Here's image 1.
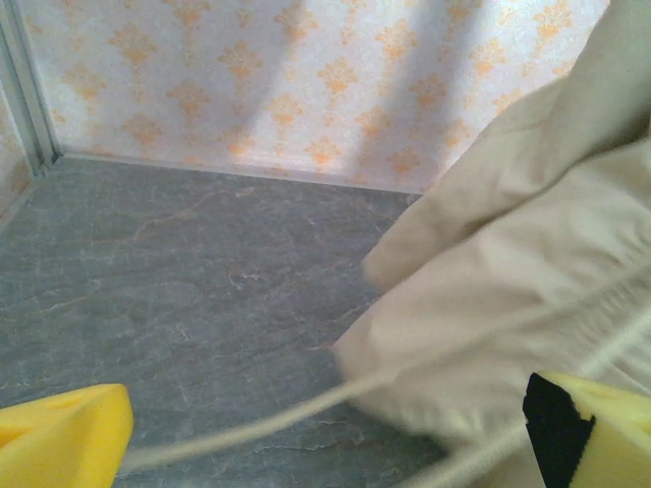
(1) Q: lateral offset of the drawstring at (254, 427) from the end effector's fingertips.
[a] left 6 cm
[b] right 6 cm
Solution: [a] left 6 cm
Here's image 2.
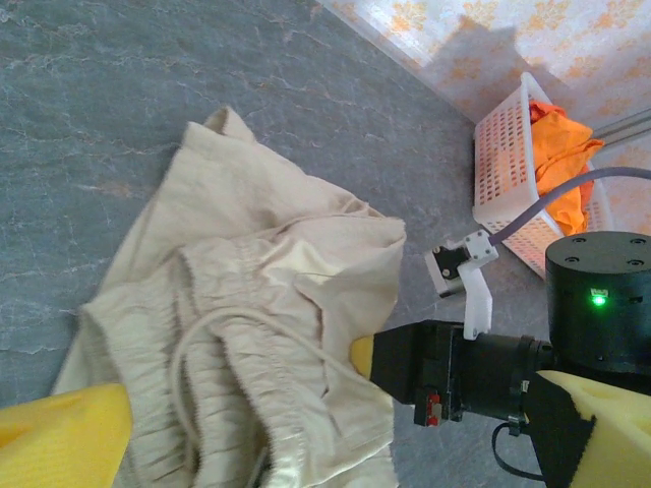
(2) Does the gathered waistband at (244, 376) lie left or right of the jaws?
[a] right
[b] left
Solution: [b] left
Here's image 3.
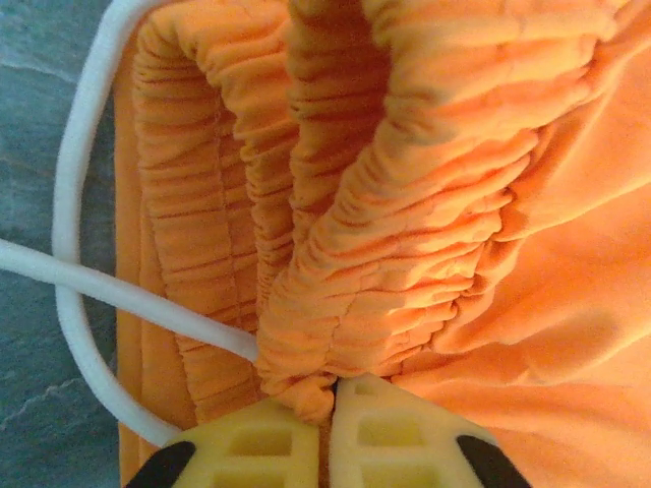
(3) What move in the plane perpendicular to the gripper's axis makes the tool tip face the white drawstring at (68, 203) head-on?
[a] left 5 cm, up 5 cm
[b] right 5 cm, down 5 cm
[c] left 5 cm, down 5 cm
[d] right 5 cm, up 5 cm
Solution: [a] left 5 cm, up 5 cm
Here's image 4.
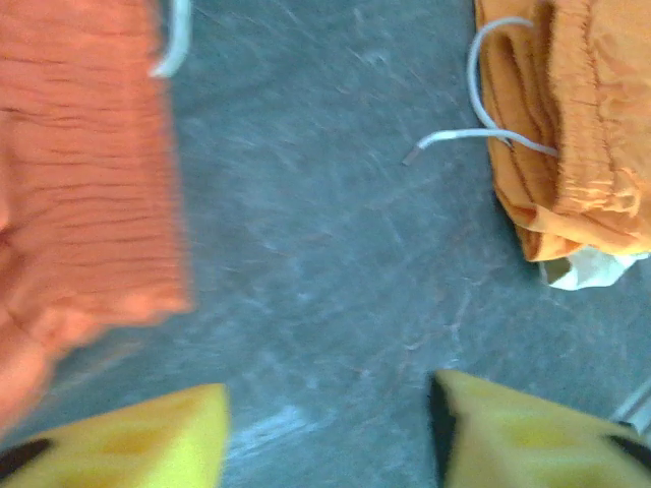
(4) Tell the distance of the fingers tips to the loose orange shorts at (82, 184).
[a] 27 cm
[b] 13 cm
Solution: [b] 13 cm
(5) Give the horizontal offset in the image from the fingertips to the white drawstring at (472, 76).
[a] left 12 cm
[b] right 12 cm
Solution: [b] right 12 cm
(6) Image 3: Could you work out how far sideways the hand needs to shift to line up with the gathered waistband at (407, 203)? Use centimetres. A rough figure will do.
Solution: Right 1 cm
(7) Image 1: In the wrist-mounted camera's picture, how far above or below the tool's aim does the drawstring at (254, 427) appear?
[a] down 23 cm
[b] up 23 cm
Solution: [a] down 23 cm
